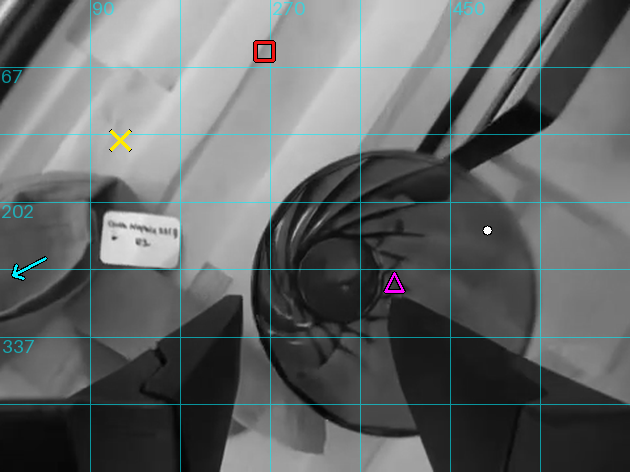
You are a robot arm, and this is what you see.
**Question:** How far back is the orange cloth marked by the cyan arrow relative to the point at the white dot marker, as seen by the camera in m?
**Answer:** 0.095m

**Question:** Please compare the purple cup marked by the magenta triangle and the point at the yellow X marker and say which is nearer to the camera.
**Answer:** the purple cup marked by the magenta triangle

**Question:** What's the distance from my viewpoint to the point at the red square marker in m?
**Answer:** 0.305m

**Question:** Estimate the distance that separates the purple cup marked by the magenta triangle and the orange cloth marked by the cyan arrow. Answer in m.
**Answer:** 0.229m

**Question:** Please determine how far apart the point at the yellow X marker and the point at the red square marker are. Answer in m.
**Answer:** 0.122m

